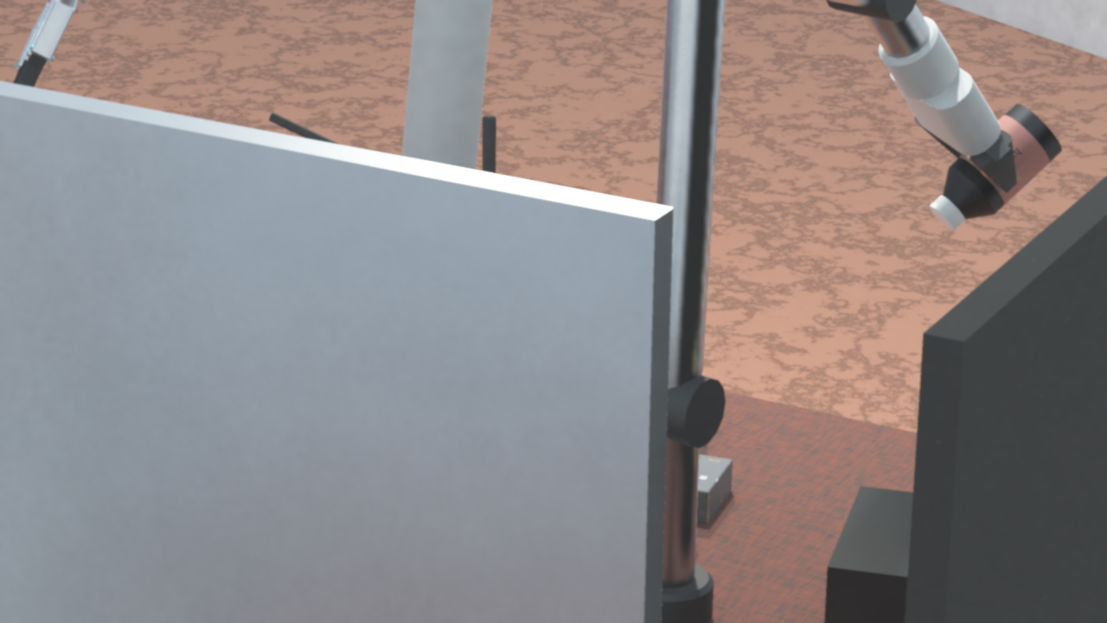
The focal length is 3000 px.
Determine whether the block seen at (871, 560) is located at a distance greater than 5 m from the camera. No
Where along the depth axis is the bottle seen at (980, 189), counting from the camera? About 2.54 m
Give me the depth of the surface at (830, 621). About 2.20 m
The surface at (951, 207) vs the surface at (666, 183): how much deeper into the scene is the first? About 0.38 m
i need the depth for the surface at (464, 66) About 2.50 m
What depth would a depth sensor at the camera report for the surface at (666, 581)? About 2.27 m
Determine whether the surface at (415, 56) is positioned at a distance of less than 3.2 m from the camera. Yes
